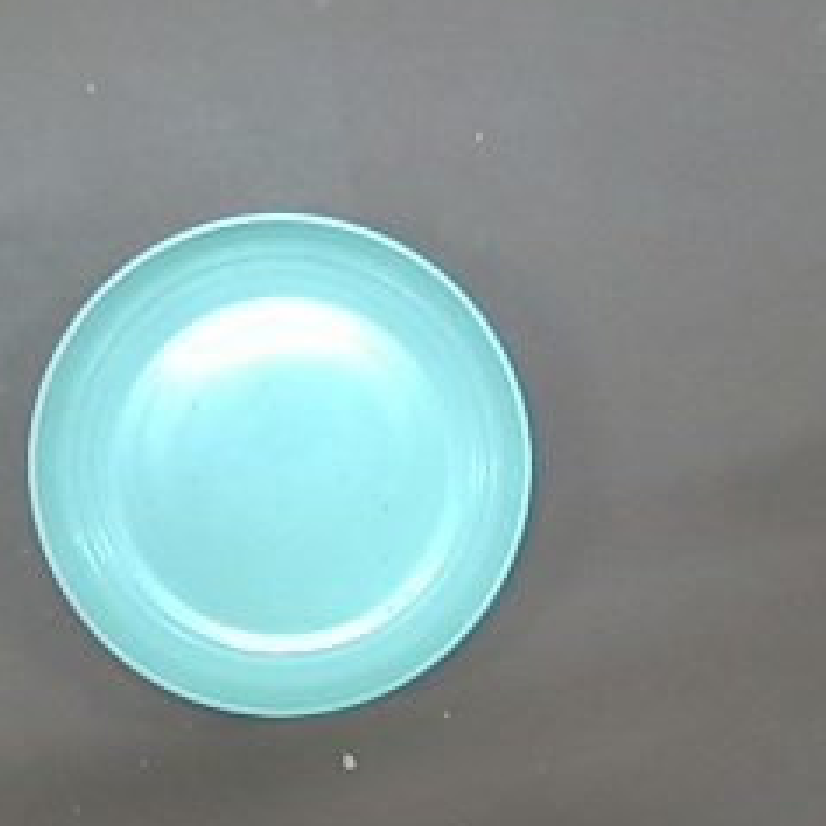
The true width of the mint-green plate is 19.9 centimetres.
